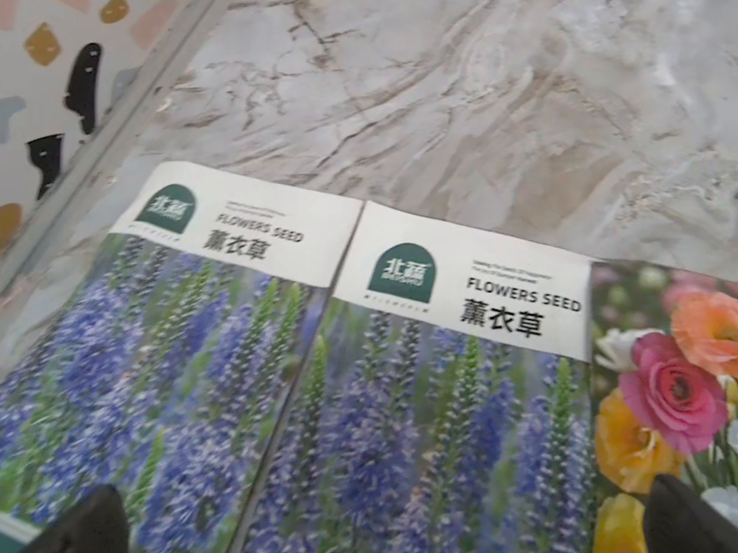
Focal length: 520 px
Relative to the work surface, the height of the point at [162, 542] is zero centimetres.
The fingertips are eight centimetres off the work surface.
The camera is eighteen centimetres above the work surface.
